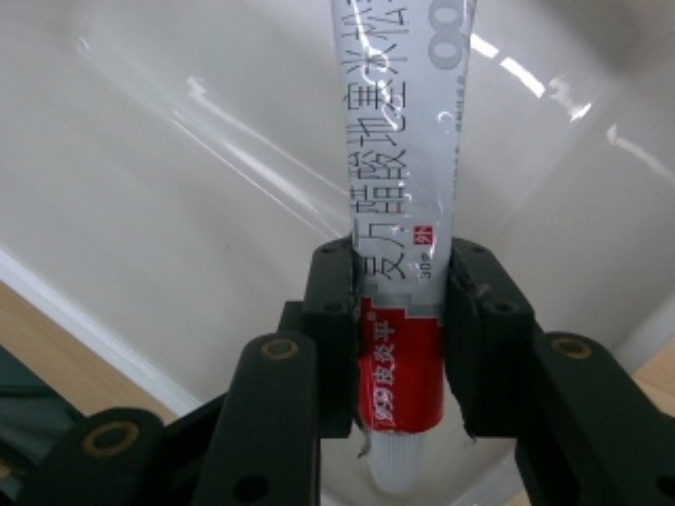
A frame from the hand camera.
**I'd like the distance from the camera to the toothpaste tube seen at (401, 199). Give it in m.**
roughly 0.087m

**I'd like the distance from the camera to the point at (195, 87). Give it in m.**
roughly 0.215m

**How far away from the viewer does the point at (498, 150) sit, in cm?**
roughly 19.2cm

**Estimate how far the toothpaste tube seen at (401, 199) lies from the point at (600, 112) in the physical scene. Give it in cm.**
roughly 13.8cm

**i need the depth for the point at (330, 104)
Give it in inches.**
roughly 8.0in

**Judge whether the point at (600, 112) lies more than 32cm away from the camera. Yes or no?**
no

